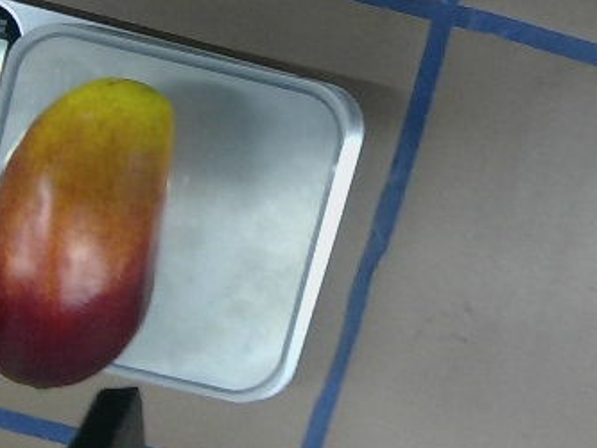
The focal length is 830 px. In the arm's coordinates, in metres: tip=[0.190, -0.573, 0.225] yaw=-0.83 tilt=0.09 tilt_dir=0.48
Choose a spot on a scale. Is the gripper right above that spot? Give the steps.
Scale: at (268, 146)
Where the gripper would land: (345, 215)
Error right in the image ~ -0.033 m
Error up in the image ~ 0.036 m
Image right, in the arm's axes = (cos(yaw), sin(yaw)) = (cos(-0.83), sin(-0.83)) = (0.675, -0.738)
Image up, in the arm's axes = (-sin(yaw), cos(yaw)) = (0.738, 0.675)
Move = error right * image right + error up * image up = -0.033 * (0.675, -0.738) + 0.036 * (0.738, 0.675) = (0.004, 0.049) m
New position = tip + move = (0.190, -0.573) + (0.004, 0.049) = (0.194, -0.524) m
Distance to move = sqrt(0.004**2 + 0.049**2) = 0.049 m
Lined up (within 0.02 m)? 0.049 >= 0.02, so no
